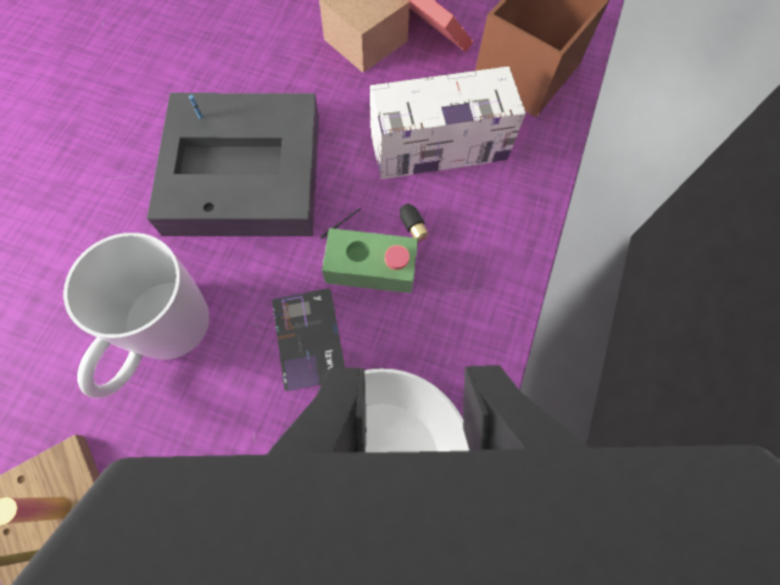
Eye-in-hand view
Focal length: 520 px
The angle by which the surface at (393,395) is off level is 39°.
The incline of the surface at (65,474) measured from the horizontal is 0°.
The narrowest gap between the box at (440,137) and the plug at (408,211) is 0.039 m.
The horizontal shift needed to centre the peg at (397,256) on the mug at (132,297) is 0.207 m.
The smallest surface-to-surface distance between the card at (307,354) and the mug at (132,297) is 0.056 m.
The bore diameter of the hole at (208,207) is 0.010 m.
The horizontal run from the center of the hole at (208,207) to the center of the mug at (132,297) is 0.102 m.
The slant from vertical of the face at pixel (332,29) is 0°.
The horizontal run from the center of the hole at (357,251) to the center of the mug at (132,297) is 0.176 m.
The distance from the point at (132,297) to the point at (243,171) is 0.153 m.
